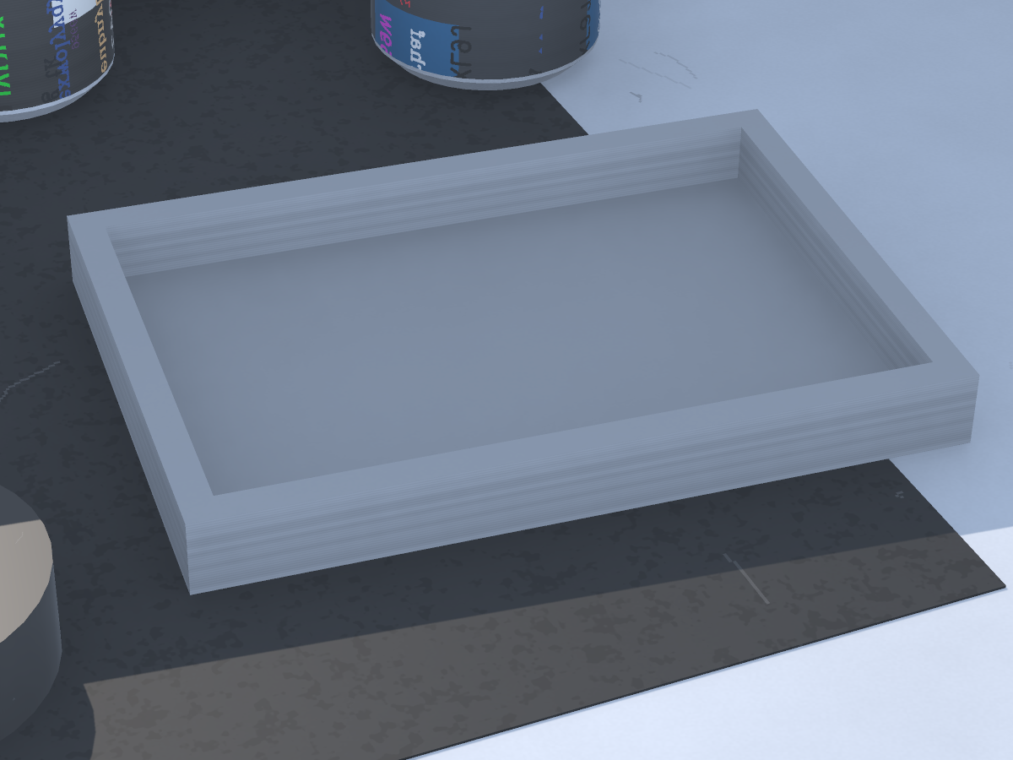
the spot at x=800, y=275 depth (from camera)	54 cm
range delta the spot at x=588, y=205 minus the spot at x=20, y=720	13 cm
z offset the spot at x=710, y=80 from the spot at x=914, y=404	13 cm
